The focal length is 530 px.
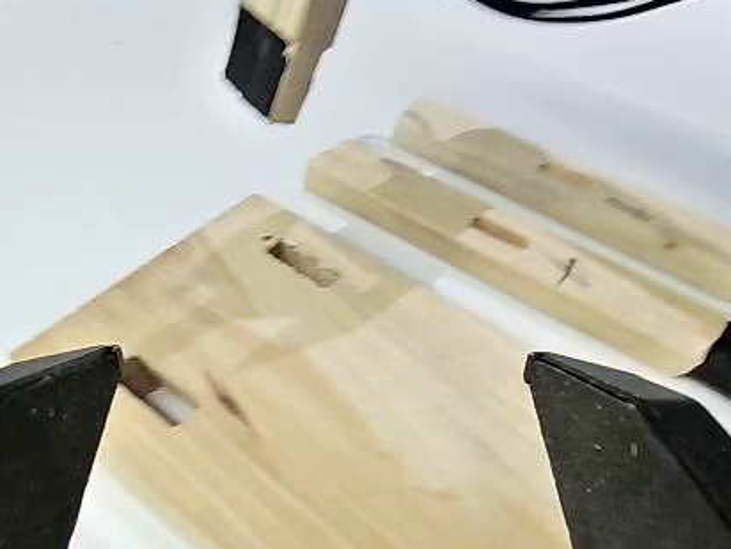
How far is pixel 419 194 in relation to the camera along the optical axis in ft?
0.968

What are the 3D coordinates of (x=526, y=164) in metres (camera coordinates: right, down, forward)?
(0.094, -0.064, 0.329)

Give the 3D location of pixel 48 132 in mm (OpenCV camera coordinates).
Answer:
(-194, -86, 330)

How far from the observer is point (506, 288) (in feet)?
0.895

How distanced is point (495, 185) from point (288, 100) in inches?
7.03

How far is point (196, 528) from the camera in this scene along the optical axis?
15.9cm

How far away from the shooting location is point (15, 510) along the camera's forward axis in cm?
6.3

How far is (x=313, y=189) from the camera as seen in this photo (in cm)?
31.3

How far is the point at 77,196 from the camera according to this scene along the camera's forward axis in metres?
0.293

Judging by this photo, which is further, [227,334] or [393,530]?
[227,334]

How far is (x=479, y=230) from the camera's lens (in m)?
0.280

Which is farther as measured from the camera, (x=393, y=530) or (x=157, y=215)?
(x=157, y=215)

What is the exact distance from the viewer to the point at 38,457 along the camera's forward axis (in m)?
0.068

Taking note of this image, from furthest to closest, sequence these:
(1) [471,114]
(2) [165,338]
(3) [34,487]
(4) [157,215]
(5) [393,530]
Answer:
1. (1) [471,114]
2. (4) [157,215]
3. (2) [165,338]
4. (5) [393,530]
5. (3) [34,487]

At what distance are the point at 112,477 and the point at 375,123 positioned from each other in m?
0.279

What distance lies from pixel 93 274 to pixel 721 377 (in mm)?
289

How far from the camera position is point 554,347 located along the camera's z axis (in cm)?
25.6

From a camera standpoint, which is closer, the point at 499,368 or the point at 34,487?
the point at 34,487

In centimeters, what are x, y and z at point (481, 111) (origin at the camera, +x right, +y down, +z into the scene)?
(8.3, -11.6, 40.5)

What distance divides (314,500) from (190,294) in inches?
3.96

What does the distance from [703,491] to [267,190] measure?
285 mm

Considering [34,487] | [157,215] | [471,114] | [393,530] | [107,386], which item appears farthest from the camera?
[471,114]

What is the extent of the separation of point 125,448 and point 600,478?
0.499 ft
